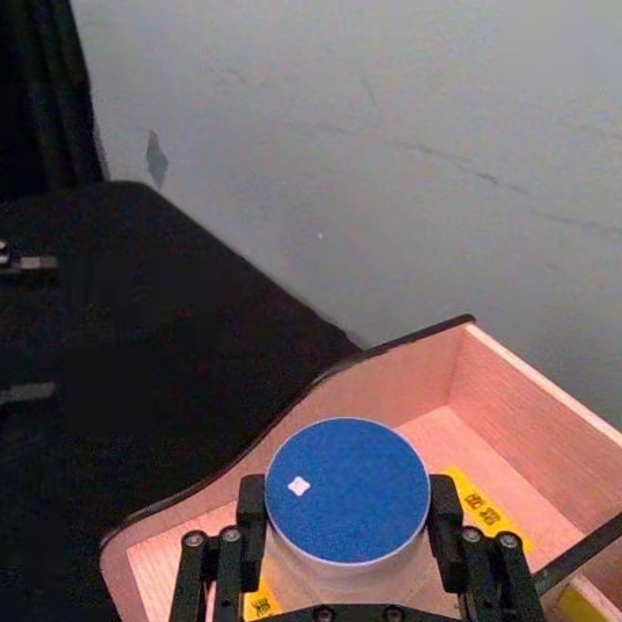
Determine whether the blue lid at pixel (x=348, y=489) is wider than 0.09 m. nope
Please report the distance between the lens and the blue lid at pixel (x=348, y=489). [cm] 14.9 cm
